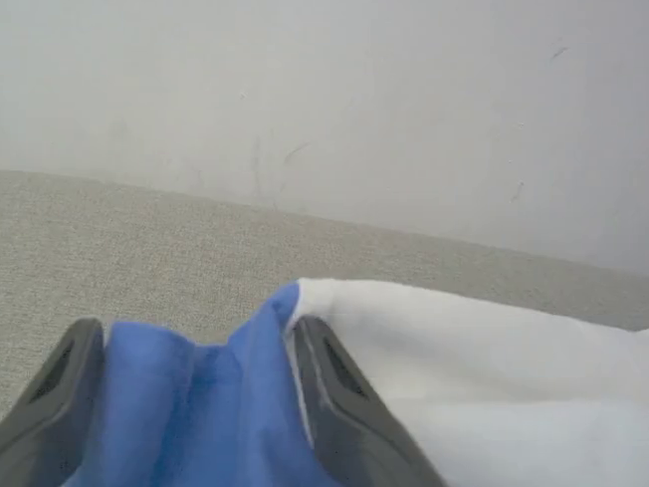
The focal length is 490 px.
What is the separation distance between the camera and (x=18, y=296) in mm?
225

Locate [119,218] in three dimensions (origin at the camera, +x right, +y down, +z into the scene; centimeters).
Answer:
(-13.8, -1.7, 31.5)

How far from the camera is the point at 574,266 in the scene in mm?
396

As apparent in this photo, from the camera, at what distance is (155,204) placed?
348 mm

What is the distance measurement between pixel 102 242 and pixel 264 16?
0.259 m

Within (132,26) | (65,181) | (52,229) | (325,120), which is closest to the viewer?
(52,229)

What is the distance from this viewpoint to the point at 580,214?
0.573 m

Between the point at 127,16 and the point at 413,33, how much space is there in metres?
0.250

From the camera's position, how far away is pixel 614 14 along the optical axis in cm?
46.1

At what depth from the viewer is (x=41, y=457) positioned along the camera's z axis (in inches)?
2.48

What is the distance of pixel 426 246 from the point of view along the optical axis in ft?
1.211

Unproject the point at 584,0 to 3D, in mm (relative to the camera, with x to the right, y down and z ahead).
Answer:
(209, -198, 452)

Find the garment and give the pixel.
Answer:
(576, 432)

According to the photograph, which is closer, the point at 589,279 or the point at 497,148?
the point at 589,279

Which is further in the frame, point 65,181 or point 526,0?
point 526,0

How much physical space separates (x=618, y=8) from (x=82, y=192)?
46.1 cm

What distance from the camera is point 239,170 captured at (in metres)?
0.511

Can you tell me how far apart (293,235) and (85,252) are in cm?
13.8
